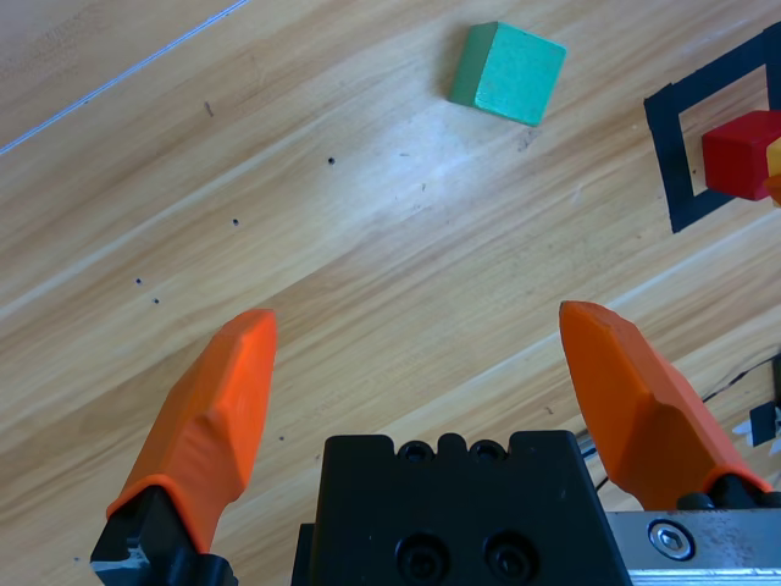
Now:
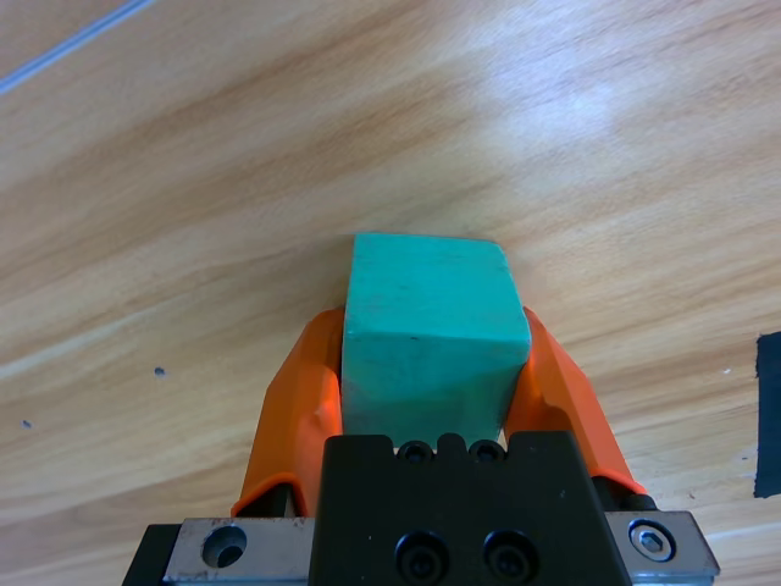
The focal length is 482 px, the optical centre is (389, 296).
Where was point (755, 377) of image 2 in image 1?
[649, 130]
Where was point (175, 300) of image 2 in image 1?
[349, 101]
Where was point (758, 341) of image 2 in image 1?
[644, 103]
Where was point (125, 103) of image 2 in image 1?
out of view
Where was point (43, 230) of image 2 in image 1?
[286, 57]
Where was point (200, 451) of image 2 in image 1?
[345, 233]
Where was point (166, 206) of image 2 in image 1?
[354, 37]
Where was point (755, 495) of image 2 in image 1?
[673, 231]
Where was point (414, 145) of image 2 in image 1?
out of view
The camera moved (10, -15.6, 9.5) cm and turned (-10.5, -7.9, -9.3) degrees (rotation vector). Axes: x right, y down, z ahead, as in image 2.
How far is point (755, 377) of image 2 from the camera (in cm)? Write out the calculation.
In image 1: (649, 130)
Lens distortion: small
With the camera's turn undone = (649, 130) rotated by (10.5, 7.9, 9.3) degrees = (806, 61)
Disparity in y = 61 − 377 = -316 px
Pixels from centre = 61 − 296 = -235 px
Depth = (focal length × move down − pixels from centre × move ahead) / disparity = (482 × (-15.6) − (-235) × 9.5) / (-316) = (-7519.2 − (-2232.5)) / (-316) = -5286.7 / (-316) = 16.7 cm
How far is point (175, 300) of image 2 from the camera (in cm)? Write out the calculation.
In image 1: (349, 101)
Lens distortion: small
With the camera's turn undone = (349, 101) rotated by (10.5, 7.9, 9.3) degrees = (458, -11)
Disparity in y = -11 − 300 = -311 px
Pixels from centre = -11 − 296 = -307 px
Depth = (focal length × move down − pixels from centre × move ahead) / disparity = (482 × (-15.6) − (-307) × 9.5) / (-311) = (-7519.2 − (-2916.5)) / (-311) = -4602.7 / (-311) = 14.8 cm
